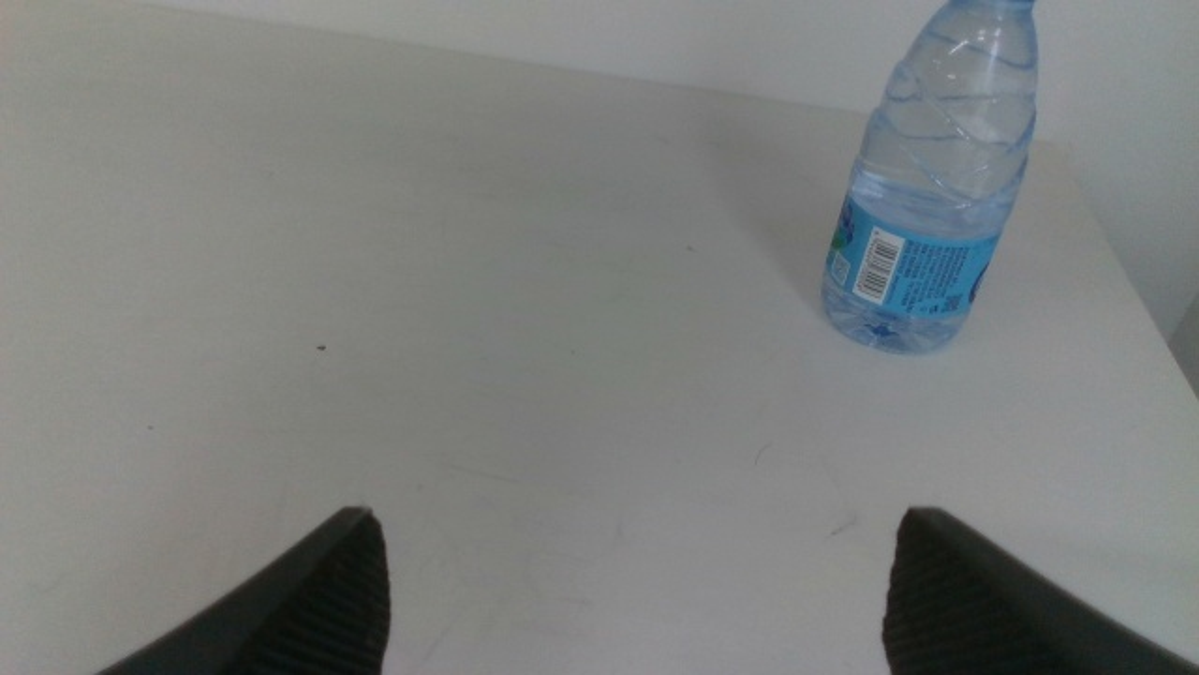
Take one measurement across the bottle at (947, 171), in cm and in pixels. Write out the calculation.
True size ≈ 6.1 cm
Opposite edges: (863, 143), (1016, 194)
Size in the image = sqrt((1016 - 863)^2 + (194 - 143)^2) = 161 px
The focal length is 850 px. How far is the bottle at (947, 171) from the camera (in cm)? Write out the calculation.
Distance from the camera = focal length * true size / size in the image = 850 * 6.1 / 161 = 32.2 cm
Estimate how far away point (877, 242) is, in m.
0.343
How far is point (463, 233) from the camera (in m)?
0.425
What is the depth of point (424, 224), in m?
0.429
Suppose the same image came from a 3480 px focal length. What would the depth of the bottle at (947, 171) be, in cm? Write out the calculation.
Distance from the camera = focal length * true size / size in the image = 3480 * 6.1 / 161 = 131.9 cm
